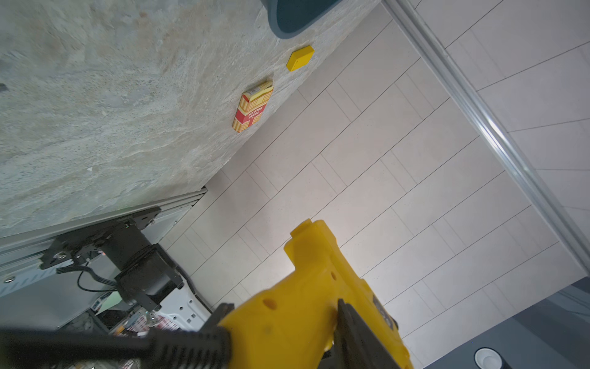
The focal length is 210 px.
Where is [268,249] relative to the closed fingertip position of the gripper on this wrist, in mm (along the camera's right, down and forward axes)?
(-64, 129, 615)

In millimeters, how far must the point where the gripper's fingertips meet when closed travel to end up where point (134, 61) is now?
214

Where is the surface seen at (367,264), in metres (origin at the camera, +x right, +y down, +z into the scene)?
(0.272, 0.221, 0.689)

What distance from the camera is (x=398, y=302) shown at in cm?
70.1

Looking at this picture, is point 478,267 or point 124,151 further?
point 478,267

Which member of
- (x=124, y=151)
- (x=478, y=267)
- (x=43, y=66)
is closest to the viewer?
(x=43, y=66)

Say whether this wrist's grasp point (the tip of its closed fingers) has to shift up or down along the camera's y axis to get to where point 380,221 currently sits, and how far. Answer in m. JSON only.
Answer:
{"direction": "down", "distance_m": 0.034}

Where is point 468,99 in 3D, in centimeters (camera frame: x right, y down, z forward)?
(48.8, -23.8, 55.1)

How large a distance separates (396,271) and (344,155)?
39.9 cm

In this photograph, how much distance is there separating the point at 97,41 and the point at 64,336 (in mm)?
183

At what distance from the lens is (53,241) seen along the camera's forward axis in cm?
27.8

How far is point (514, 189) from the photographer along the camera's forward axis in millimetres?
609

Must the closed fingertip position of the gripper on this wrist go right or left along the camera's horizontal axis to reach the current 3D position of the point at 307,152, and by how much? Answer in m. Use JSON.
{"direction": "right", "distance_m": 0.064}

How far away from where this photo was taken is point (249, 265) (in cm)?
72.7

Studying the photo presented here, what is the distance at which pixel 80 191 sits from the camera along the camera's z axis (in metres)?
0.246

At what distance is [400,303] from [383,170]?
43.2cm

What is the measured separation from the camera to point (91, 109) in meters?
0.177

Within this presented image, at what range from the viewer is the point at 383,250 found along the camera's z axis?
67.6 cm

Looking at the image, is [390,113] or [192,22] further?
[390,113]

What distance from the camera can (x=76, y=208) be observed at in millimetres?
265

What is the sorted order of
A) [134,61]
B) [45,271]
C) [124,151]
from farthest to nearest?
[45,271], [124,151], [134,61]

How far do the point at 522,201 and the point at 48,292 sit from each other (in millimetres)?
1184

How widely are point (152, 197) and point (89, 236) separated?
0.378 ft

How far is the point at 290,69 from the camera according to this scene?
15.16 inches

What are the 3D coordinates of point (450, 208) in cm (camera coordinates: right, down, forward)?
(50.6, 4.1, 63.5)

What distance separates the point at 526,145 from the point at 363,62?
0.467 metres

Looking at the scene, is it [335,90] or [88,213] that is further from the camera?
[335,90]
